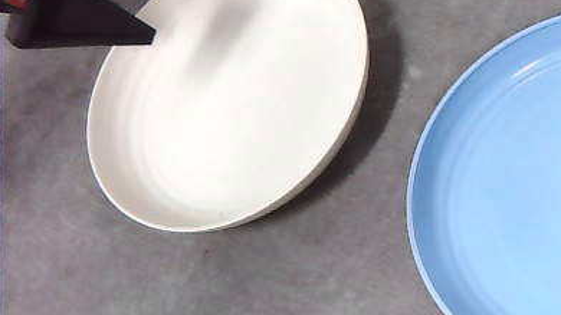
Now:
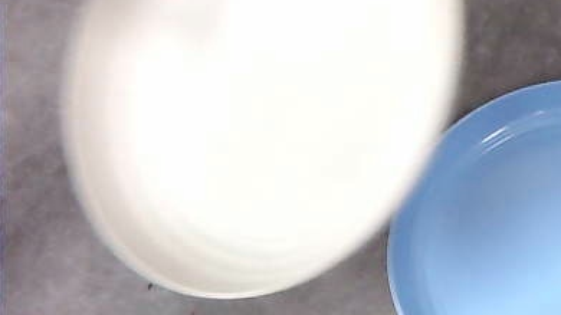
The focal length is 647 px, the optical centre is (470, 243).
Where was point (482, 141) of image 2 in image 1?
[514, 75]
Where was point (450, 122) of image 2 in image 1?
[481, 53]
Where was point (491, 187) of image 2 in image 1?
[522, 127]
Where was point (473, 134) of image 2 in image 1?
[506, 66]
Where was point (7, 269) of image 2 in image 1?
[21, 198]
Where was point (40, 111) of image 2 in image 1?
hidden
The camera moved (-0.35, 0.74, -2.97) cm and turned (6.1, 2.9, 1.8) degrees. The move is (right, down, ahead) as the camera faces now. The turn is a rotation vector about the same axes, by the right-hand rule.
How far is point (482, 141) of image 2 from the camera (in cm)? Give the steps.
Match in image 1: (514, 75)
Lens distortion: small
With the camera's turn undone = (514, 75) rotated by (-6.1, -2.9, -1.8) degrees = (476, 146)
Parallax in x = 476 − 482 = -6 px, too small to triangulate
Depth ≈ 40.6 cm
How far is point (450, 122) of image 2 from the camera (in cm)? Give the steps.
Match in image 1: (481, 53)
Lens distortion: small
With the camera's turn undone = (481, 53) rotated by (-6.1, -2.9, -1.8) degrees = (444, 126)
Parallax in x = 444 − 450 = -6 px, too small to triangulate
Depth ≈ 43.4 cm
